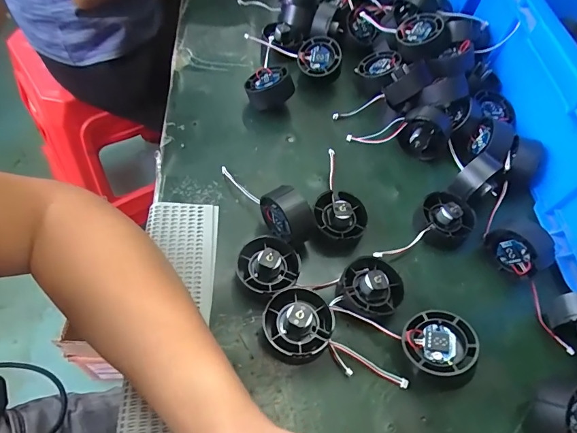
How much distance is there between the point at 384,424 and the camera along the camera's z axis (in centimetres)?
28.2

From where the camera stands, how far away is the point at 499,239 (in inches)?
14.04

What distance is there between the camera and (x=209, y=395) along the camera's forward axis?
0.690ft

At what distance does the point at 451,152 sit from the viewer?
43.8 cm

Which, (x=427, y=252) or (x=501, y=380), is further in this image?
(x=427, y=252)

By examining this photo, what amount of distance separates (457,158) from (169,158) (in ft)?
1.04

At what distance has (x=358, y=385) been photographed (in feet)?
0.96

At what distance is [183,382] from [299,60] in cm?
38.7

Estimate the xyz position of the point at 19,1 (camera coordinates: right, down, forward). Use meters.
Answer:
(-0.438, -0.349, 0.627)

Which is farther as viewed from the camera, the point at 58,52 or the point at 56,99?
the point at 56,99

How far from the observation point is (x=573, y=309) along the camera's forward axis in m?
0.30

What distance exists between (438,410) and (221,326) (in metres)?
0.18

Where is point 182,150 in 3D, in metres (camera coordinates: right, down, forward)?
(-0.111, -0.069, 0.406)

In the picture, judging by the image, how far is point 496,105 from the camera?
0.45m

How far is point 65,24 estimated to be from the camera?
62.9 cm

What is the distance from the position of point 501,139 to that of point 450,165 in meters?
0.06

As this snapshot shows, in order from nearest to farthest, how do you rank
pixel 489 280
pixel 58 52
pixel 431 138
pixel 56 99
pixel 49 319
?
pixel 489 280
pixel 431 138
pixel 58 52
pixel 56 99
pixel 49 319

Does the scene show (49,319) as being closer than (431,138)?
No

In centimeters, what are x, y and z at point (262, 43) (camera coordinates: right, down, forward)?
(-3.4, -22.6, 50.4)

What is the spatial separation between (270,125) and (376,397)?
0.961ft

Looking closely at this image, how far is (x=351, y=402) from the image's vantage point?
0.944 feet

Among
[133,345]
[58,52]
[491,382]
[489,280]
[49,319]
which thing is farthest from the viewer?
[49,319]

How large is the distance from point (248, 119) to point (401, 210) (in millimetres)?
196
